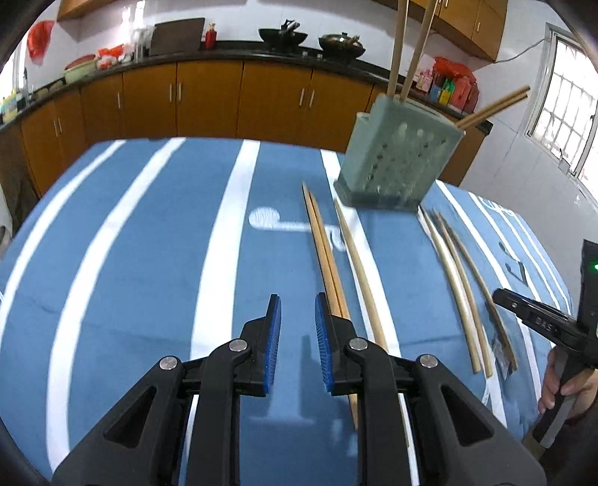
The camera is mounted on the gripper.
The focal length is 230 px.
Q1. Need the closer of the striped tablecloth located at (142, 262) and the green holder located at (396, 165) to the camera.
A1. The striped tablecloth

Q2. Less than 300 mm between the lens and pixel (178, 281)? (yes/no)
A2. Yes

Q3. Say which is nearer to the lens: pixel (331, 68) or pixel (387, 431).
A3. Pixel (387, 431)

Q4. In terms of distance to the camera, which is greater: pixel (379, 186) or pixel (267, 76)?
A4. Pixel (267, 76)

